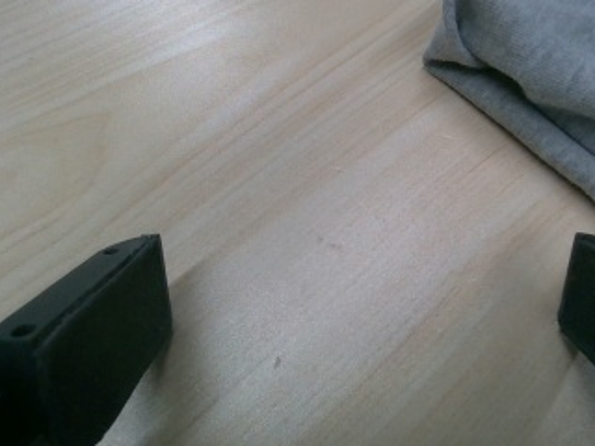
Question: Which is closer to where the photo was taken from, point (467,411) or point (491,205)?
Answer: Point (467,411).

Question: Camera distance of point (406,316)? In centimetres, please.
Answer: Around 9.7 cm.

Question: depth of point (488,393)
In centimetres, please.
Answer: Around 8.8 cm.

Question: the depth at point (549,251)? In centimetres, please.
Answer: Around 10.2 cm.

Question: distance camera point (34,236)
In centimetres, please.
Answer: Around 11.3 cm.

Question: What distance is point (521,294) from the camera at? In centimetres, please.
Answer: Around 9.7 cm.

